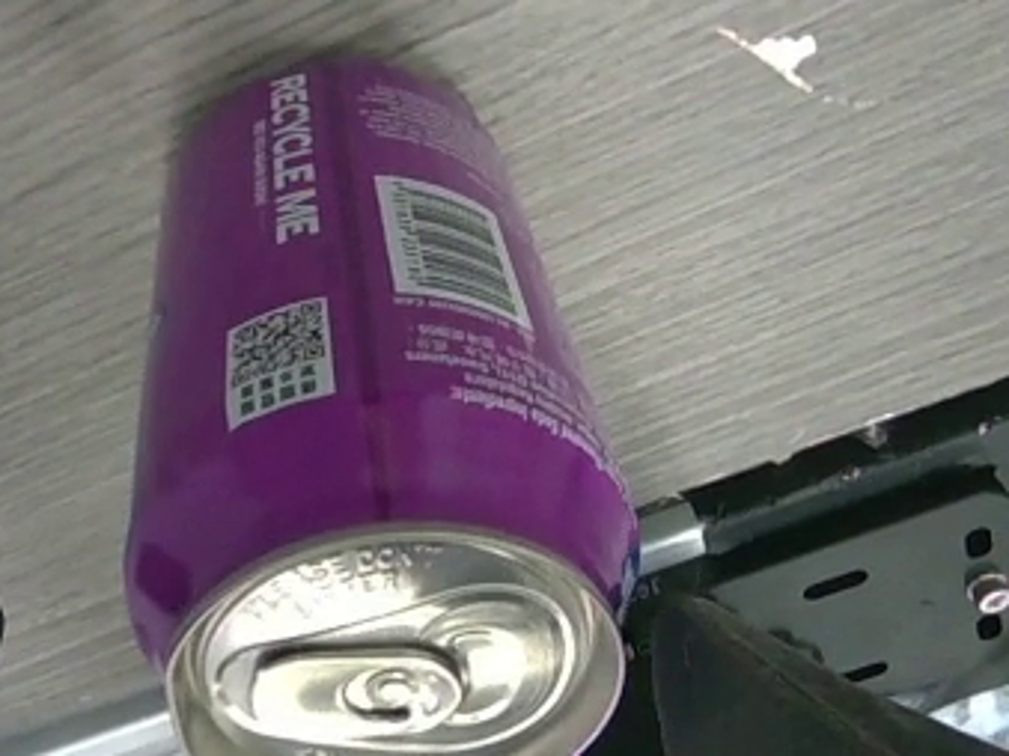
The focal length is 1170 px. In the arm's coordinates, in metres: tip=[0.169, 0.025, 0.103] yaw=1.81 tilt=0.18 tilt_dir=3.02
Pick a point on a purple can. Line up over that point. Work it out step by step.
Purple can: pixel (379, 546)
Spot straight below the gripper: (293, 191)
Gap right in the picture ≈ 0.005 m
Gap up in the picture ≈ 0.024 m (measured in the arm's xy plane; from this camera angle, the point appears below the landing spot)
Picture right, in the arm's axes = (cos(yaw), sin(yaw)) = (cos(1.81), sin(1.81)) = (-0.237, 0.972)
Picture up, in the arm's axes = (-sin(yaw), cos(yaw)) = (-0.972, -0.237)
Move = gap right · picture right + gap up · picture up = 0.005 · (-0.237, 0.972) + 0.024 · (-0.972, -0.237) = (-0.025, -0.001) m
New position = tip + move = (0.169, 0.025) + (-0.025, -0.001) = (0.144, 0.024) m
Distance to move = √((-0.025)² + (-0.001)²) = 0.025 m
Lined up before the move (within 0.02 m)? 0.025 ≥ 0.02, so no
